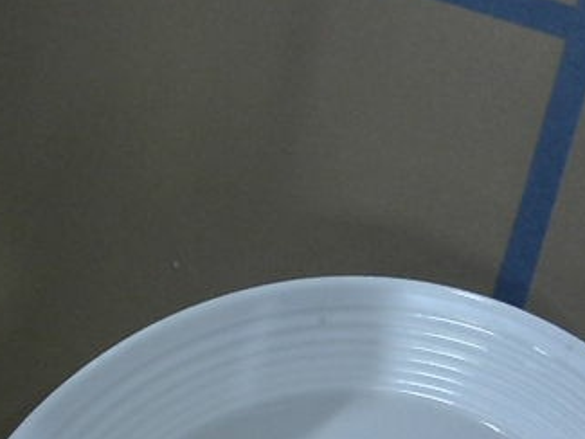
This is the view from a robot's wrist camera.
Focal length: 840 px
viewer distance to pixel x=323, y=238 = 9.5 inches
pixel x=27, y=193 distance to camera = 9.2 inches
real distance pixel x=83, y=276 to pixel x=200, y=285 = 1.3 inches
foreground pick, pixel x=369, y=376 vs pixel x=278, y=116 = pixel x=369, y=376
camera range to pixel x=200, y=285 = 9.3 inches
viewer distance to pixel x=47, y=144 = 9.3 inches
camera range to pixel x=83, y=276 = 9.2 inches
